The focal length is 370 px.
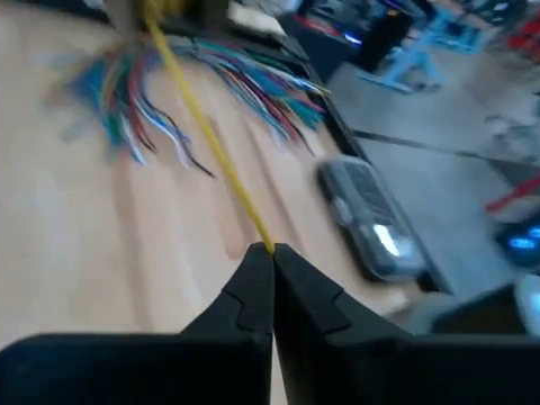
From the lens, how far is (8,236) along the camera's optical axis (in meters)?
0.223

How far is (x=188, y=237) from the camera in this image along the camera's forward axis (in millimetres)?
298

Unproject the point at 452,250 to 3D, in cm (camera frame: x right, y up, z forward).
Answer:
(103.7, -27.2, 217.6)

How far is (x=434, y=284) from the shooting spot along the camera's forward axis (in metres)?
0.405

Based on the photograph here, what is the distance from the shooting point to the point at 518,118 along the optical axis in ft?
14.439

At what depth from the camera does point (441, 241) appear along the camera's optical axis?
2172 mm

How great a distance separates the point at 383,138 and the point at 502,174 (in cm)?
149.3

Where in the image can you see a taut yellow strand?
(210, 141)

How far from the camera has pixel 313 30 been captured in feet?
6.464

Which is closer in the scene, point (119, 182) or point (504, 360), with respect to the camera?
point (504, 360)

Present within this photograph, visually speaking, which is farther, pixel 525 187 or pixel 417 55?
pixel 417 55

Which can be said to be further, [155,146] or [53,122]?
[155,146]

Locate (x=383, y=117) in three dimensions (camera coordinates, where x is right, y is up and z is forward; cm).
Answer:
(84.4, 64.2, 282.5)

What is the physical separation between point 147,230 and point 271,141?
21.2 centimetres

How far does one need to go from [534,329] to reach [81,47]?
1.494 ft

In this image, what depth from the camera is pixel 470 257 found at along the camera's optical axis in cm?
223.7

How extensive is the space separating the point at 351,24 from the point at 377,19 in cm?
27.1

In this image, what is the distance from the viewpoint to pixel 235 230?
0.330 meters
